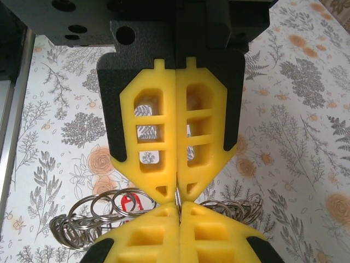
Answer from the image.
dist point (23, 246) to the red key @ (137, 202) (mm)?

approx. 131 mm

Not the pixel distance, the real one: how far is point (134, 123) from point (44, 218) (mm)?

approx. 246 mm

What's the z-distance of the red key @ (137, 202) from the camera (mm)?

approx. 270 mm

What's the distance from my viewpoint to point (12, 86) (mm)?

approx. 340 mm

Is it the case that point (287, 178) lies farther from the camera than point (44, 218)? Reply YES or NO.

YES

Say whether point (130, 231) is located less than 200 mm from the camera that shot this. Reply YES or NO.

YES

I'd like to know which is nearer the camera: point (23, 246) or point (134, 123).

point (134, 123)

